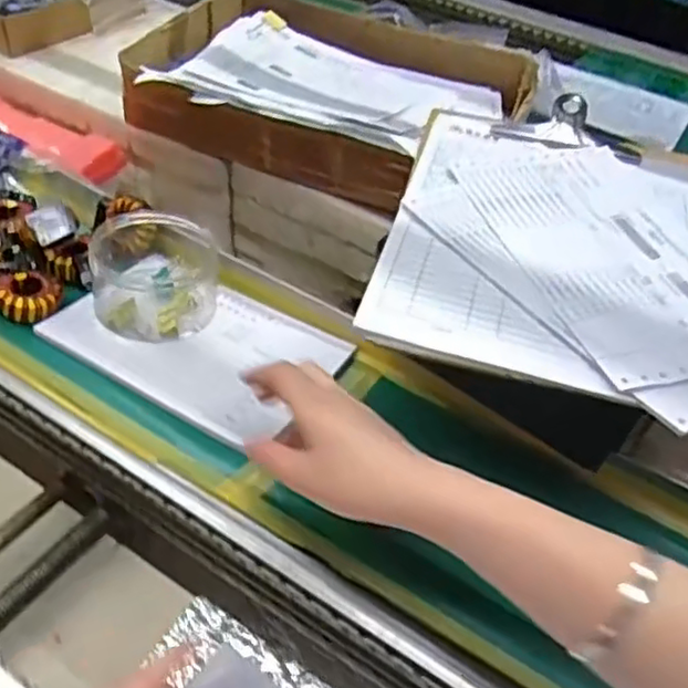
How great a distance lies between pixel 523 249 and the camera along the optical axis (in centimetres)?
48.9

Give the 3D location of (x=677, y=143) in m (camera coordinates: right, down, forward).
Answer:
(0.408, -0.245, 0.931)

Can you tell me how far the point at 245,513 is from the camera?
0.454 m

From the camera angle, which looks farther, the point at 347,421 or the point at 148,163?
the point at 148,163

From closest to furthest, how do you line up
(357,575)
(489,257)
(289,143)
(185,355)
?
(357,575) → (489,257) → (185,355) → (289,143)

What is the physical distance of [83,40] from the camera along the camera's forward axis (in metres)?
0.853

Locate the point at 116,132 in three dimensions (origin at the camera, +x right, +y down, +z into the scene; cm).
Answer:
(-23.8, -22.1, 76.4)

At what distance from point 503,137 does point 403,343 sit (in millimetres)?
265

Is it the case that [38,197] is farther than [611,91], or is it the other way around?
[611,91]

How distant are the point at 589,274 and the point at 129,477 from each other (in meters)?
0.328

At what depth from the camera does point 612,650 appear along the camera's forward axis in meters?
0.301

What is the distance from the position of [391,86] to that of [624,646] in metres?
0.610

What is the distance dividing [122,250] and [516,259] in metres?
0.332

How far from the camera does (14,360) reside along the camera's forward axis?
51.5 cm

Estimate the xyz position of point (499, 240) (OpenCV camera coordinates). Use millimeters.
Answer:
(103, -68, 497)

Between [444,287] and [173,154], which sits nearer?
[444,287]

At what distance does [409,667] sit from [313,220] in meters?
0.425

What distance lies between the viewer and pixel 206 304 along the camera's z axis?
23.46 inches

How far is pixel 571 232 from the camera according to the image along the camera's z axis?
1.676 ft

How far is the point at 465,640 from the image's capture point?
40.6 centimetres

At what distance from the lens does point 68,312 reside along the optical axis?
563 millimetres

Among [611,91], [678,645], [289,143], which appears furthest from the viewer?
[611,91]

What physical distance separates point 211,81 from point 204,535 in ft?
1.477
